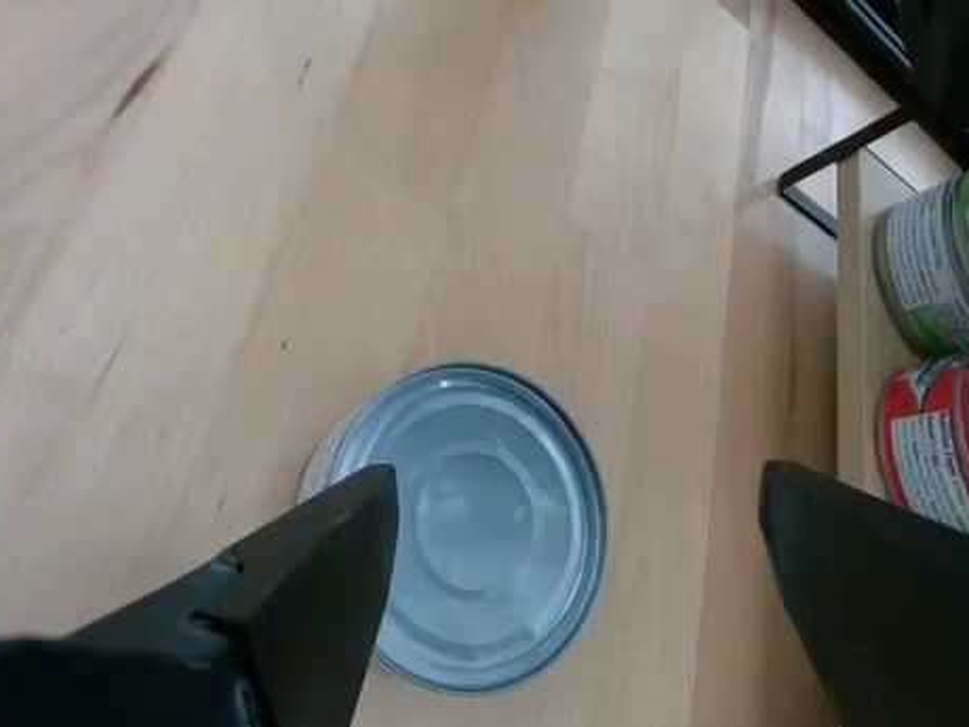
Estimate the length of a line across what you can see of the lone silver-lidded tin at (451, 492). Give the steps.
Physical span ≈ 8.5 cm
Endpoints: (398, 382), (539, 671)
Apparent span = √((539 - 398)² + (671 - 382)²) = 322 px
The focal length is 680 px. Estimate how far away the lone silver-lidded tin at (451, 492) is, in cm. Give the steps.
Distance = focal length · physical span / apparent span = 680 · 8.5 / 322 = 18.0 cm
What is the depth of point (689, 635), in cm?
25.3
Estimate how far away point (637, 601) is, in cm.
24.3
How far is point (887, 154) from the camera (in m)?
0.440
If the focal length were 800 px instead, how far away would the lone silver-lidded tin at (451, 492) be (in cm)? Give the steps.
Distance = focal length · physical span / apparent span = 800 · 8.5 / 322 = 21.1 cm
